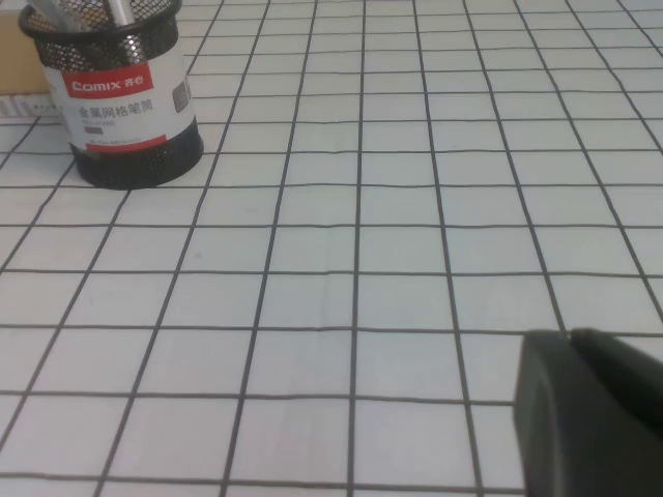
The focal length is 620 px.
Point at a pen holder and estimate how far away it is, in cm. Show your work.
Location: (130, 115)
Opposite edges: (52, 98), (187, 78)
Span in the image = sqrt((187 - 52)^2 + (98 - 78)^2) = 136 px
True span: about 7.8 cm
Distance = focal length * true span / span in the image = 620 * 7.8 / 136 = 35.6 cm
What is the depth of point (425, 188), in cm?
38.1
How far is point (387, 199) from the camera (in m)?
0.375
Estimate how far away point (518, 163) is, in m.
0.396
